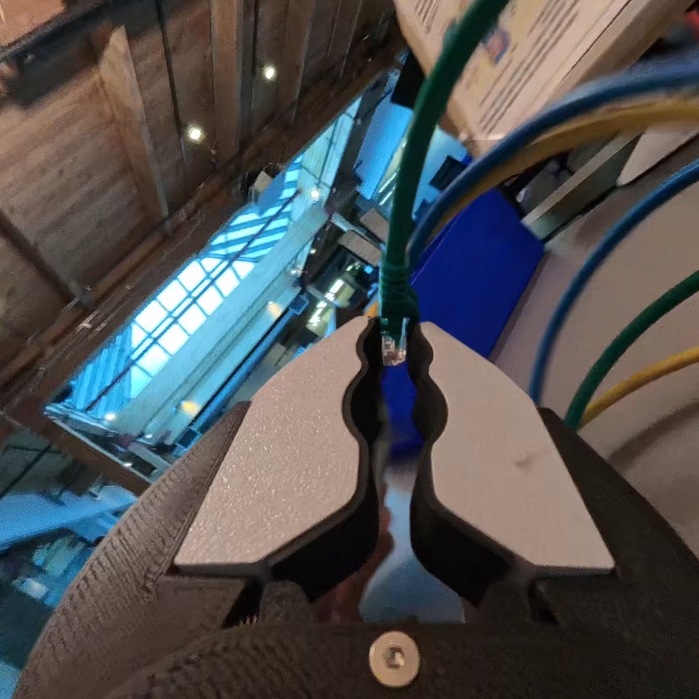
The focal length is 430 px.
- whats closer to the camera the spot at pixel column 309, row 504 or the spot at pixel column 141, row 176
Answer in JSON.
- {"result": "spot at pixel column 309, row 504"}
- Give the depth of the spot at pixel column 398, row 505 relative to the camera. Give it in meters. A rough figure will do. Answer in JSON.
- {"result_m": 0.4}
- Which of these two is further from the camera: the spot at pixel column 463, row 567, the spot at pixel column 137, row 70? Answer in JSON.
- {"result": "spot at pixel column 137, row 70"}
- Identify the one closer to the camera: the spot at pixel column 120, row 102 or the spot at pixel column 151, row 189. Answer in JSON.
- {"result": "spot at pixel column 120, row 102"}
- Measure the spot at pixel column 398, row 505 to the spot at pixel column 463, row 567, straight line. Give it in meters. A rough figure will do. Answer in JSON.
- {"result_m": 0.3}
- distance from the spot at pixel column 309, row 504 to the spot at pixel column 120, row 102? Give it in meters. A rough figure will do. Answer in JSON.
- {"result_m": 4.6}
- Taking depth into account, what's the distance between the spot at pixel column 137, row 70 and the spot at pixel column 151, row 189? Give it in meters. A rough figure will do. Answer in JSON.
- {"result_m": 1.2}
